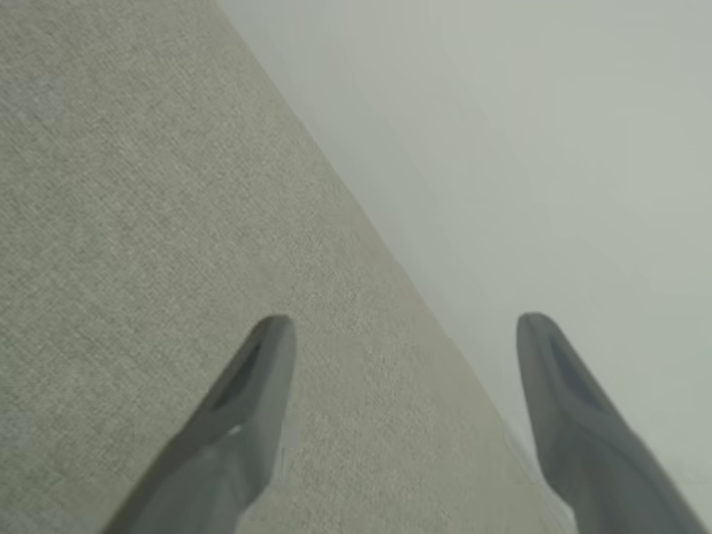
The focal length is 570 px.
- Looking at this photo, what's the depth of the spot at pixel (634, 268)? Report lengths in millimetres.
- 646 mm
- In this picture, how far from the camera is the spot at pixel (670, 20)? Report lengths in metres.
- 0.509 m
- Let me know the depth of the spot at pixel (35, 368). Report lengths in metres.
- 0.182 m
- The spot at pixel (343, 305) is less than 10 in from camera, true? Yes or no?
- no
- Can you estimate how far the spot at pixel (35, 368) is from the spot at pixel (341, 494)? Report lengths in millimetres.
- 148 mm
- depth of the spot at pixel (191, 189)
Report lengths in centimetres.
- 27.4 cm
